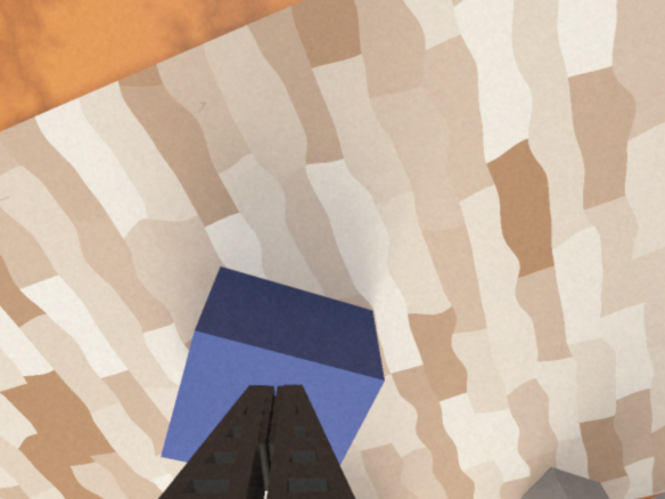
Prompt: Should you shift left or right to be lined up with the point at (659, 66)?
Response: Hmm, right.

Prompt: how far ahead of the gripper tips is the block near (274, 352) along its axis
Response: The block near (274, 352) is 2.5 cm ahead.

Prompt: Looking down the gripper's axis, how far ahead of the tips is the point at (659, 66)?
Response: 6.7 cm.

